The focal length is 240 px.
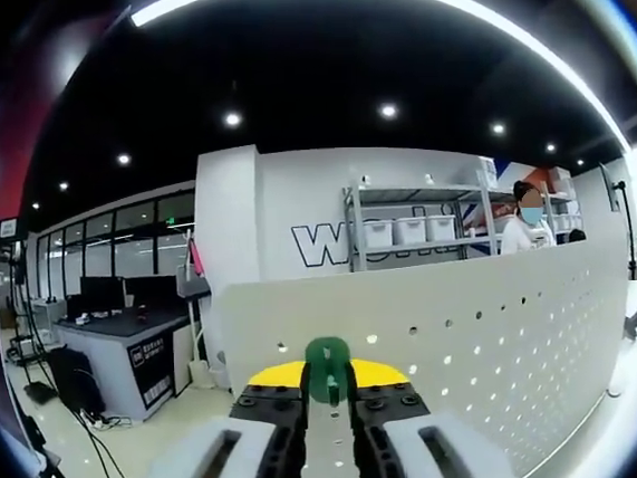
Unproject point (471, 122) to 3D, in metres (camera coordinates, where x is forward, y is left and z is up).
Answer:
(2.471, -2.097, 1.653)

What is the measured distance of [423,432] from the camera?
0.04 metres

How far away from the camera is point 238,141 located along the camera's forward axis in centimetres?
271.9

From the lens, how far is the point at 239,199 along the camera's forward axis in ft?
7.70

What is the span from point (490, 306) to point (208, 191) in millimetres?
2661

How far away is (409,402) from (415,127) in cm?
332.9

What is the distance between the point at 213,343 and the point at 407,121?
11.224 ft

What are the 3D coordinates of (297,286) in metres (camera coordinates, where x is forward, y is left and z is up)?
(0.126, 0.012, -0.026)

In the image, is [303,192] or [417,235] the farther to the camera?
[303,192]

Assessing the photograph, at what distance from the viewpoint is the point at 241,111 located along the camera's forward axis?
233.6 centimetres

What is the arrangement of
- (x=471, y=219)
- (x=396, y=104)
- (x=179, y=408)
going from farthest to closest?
(x=471, y=219) → (x=396, y=104) → (x=179, y=408)

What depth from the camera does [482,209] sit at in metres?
2.56

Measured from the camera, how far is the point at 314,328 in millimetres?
124

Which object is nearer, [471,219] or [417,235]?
[417,235]

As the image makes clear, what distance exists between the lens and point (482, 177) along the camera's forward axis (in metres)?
2.07

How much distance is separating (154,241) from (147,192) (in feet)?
2.78

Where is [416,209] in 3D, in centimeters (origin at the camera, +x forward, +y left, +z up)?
(267.9, -118.9, 36.9)

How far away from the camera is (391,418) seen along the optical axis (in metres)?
0.06

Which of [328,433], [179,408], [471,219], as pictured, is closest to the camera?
[328,433]

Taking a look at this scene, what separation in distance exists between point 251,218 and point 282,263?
1.956 ft

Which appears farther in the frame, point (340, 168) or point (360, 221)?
point (340, 168)

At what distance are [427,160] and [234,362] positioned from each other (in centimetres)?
329.0

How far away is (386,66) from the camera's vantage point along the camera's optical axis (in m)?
1.81
